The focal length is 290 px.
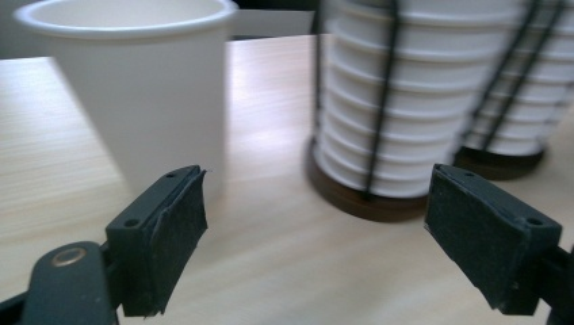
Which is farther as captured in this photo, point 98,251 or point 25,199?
point 25,199

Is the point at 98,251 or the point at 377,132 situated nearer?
the point at 98,251

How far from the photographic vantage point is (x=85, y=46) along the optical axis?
4.79 inches

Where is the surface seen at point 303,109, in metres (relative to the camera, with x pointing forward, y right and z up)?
(0.297, 0.017, 0.054)

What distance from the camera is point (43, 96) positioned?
0.30m

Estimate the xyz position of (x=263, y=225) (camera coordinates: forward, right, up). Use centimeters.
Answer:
(17.7, -1.4, -3.8)

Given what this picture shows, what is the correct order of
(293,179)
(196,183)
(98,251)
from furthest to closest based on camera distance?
(293,179), (196,183), (98,251)

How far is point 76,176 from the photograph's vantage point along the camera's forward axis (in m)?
0.20

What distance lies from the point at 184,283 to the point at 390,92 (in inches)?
5.38

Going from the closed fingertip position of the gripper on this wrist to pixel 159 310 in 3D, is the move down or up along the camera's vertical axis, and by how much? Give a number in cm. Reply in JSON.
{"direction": "down", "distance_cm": 2.9}

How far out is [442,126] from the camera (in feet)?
0.51

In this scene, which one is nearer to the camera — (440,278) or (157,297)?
(157,297)

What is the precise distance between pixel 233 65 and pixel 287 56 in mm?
85

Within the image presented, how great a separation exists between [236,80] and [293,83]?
67 millimetres

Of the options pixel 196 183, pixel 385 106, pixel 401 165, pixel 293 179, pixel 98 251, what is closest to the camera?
pixel 98 251

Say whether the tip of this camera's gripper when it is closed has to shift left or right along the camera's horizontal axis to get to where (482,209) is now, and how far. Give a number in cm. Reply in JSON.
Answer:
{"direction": "right", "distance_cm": 3.5}

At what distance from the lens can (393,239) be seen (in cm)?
17.2

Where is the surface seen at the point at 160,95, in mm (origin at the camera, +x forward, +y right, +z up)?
(142, -61, 33)

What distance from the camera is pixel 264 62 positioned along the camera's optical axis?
40.0cm

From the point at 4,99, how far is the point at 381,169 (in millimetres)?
359

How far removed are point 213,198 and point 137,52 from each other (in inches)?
3.89

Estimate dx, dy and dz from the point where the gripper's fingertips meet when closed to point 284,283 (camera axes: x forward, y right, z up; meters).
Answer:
(0.034, -0.011, -0.053)

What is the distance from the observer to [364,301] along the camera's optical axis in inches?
5.58

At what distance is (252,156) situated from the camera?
23.1 centimetres

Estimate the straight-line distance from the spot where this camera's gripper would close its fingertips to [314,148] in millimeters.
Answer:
106

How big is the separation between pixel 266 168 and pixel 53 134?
18.3 centimetres

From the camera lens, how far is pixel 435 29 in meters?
0.12
